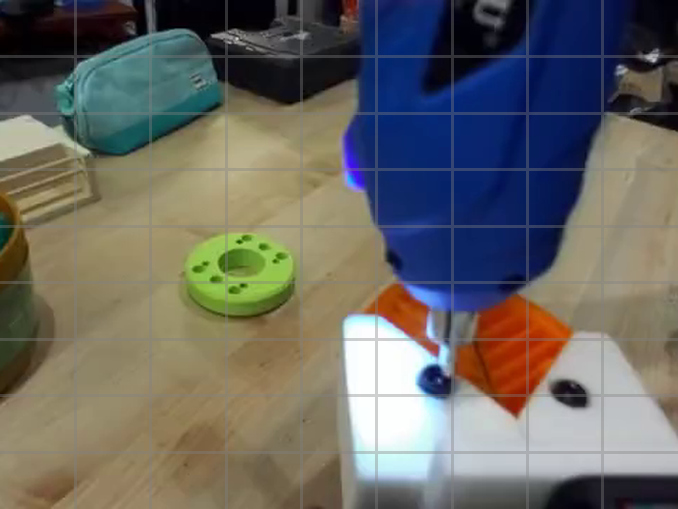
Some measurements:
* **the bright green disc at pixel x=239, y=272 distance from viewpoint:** 43.2 cm
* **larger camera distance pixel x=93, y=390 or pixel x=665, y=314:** pixel x=665, y=314
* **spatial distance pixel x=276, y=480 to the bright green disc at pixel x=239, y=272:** 18.6 cm
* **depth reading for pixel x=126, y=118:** 56.7 cm
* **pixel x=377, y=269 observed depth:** 46.5 cm
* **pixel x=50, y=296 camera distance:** 38.7 cm
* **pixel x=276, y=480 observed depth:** 29.4 cm
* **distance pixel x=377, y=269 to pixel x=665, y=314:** 25.6 cm
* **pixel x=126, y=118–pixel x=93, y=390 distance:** 34.9 cm
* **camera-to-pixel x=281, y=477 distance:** 29.6 cm
